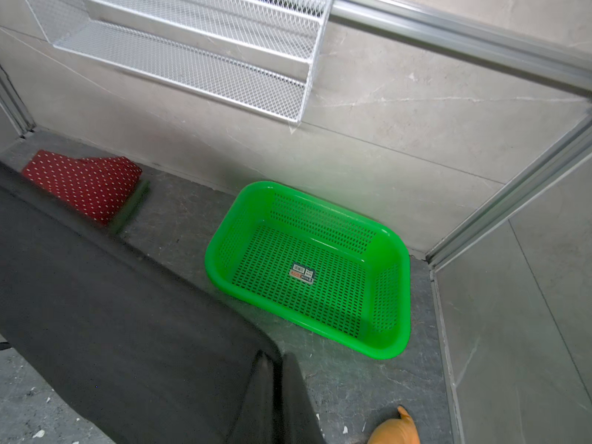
- which of point (521,279) and point (458,342) does the camera see from farther away
Reply in plain English.
- From the camera's viewpoint, the farther of point (521,279) and point (458,342) is point (458,342).
- What is the depth value of point (448,113)? Reply in plain English.
- Point (448,113) sits 17 inches from the camera.
- What's the camera's distance to point (310,269)? Reply in plain English.
- From the lens, point (310,269) is about 22 inches away.
